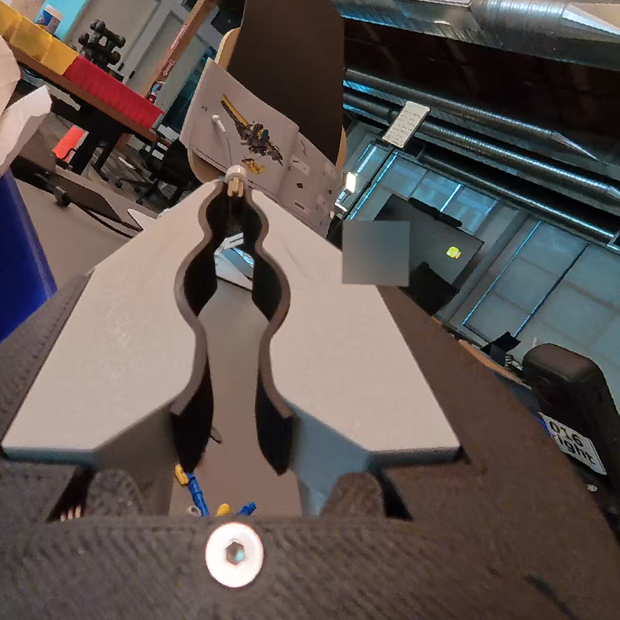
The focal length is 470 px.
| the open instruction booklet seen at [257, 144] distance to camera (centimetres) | 64.1 |
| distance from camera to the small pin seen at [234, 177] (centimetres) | 13.0 |
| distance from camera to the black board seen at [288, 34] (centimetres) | 69.4 |
